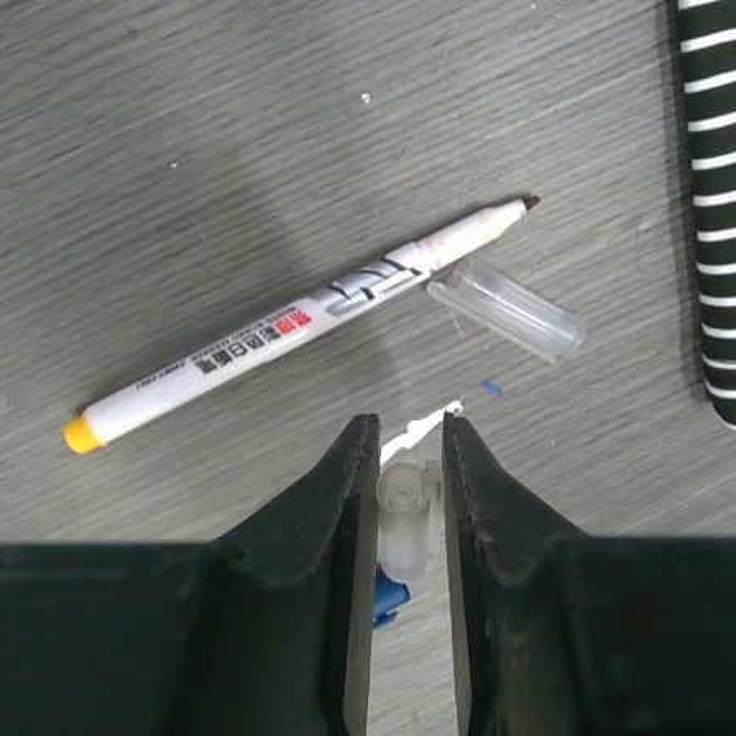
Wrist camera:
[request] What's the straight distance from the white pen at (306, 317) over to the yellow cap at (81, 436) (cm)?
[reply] 6.3 cm
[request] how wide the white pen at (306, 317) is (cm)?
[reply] 1.1 cm
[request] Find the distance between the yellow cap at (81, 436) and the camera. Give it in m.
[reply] 0.158 m
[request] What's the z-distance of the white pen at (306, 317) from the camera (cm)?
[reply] 15.9 cm
